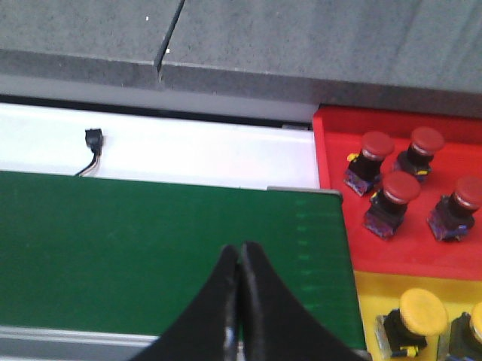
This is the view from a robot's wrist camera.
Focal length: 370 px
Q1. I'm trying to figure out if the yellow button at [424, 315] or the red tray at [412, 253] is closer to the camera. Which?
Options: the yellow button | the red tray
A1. the yellow button

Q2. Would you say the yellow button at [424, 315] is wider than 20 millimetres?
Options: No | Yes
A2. Yes

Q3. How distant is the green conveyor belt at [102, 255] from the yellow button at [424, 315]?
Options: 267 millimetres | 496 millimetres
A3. 267 millimetres

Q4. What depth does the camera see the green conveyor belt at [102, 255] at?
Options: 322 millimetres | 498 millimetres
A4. 322 millimetres

